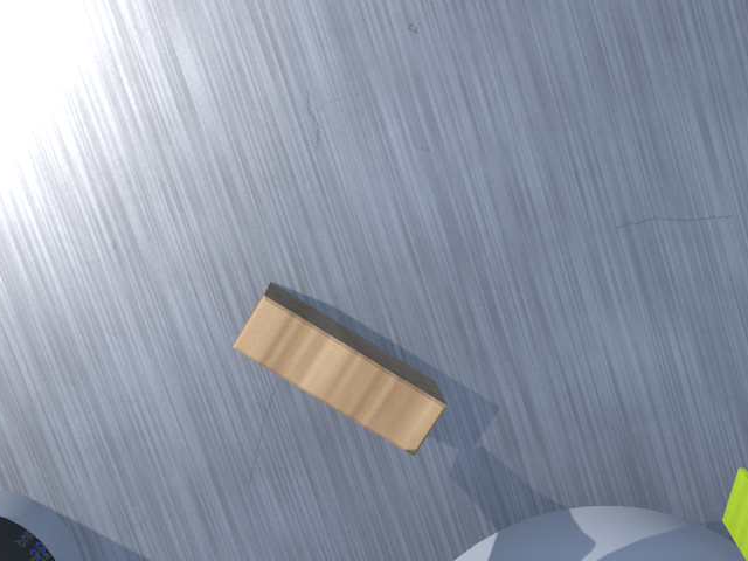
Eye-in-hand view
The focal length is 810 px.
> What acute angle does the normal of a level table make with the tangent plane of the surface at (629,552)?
3°
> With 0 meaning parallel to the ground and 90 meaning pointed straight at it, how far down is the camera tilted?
81°
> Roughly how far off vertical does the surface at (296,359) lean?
90°
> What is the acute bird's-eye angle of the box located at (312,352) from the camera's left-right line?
32°
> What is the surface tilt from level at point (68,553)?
90°
